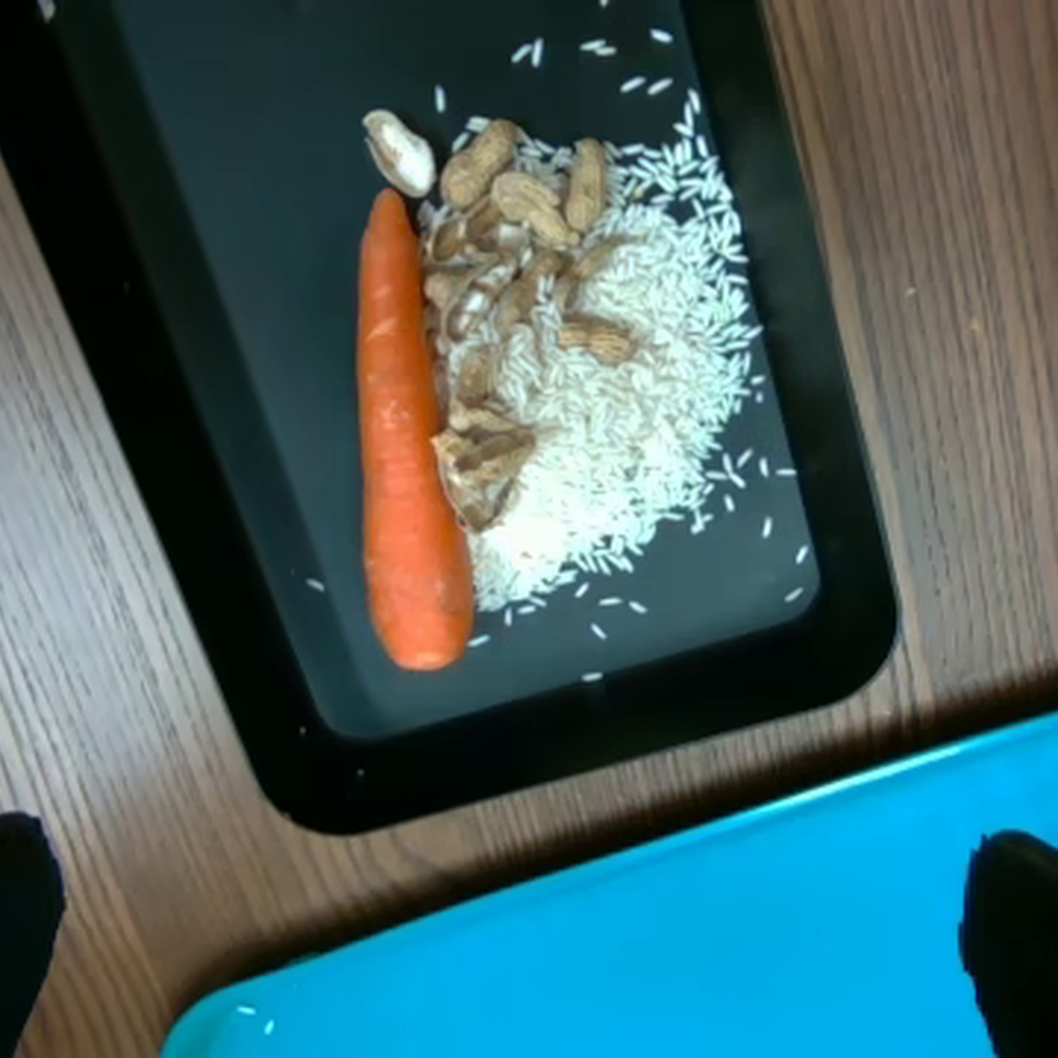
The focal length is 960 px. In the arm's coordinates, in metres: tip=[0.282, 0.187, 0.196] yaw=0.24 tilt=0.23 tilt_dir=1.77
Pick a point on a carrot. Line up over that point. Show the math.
Carrot: at (415, 556)
Spot straight below the gripper: (507, 510)
Offset right in the picture ≈ -0.025 m
Offset up in the picture ≈ -0.013 m
Picture right, in the arm's axes = (cos(yaw), sin(yaw)) = (cos(0.24), sin(0.24)) = (0.971, 0.238)
Picture up, in the arm's axes = (-sin(yaw), cos(yaw)) = (-0.238, 0.971)
Move = offset right · picture right + offset up · picture up = -0.025 · (0.971, 0.238) + (-0.013) · (-0.238, 0.971) = (-0.021, -0.019) m
New position = tip + move = (0.282, 0.187) + (-0.021, -0.019) = (0.261, 0.168) m
Length of the move = √((-0.021)² + (-0.019)²) = 0.028 m
Lined up to begin with (within 0.02 m)? 0.028 ≥ 0.02, so no
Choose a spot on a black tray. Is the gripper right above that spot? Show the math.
Black tray: at (174, 107)
Spot straight below the gripper: (507, 510)
Offset right in the picture ≈ -0.095 m
Offset up in the picture ≈ 0.110 m
Picture right, in the arm's axes = (cos(yaw), sin(yaw)) = (cos(0.24), sin(0.24)) = (0.971, 0.238)
Picture up, in the arm's axes = (-sin(yaw), cos(yaw)) = (-0.238, 0.971)
Move = offset right · picture right + offset up · picture up = -0.095 · (0.971, 0.238) + 0.110 · (-0.238, 0.971) = (-0.118, 0.084) m
New position = tip + move = (0.282, 0.187) + (-0.118, 0.084) = (0.164, 0.271) m
Length of the move = √((-0.118)² + 0.084²) = 0.145 m
Lined up (within 0.02 m)? 0.145 ≥ 0.02, so no
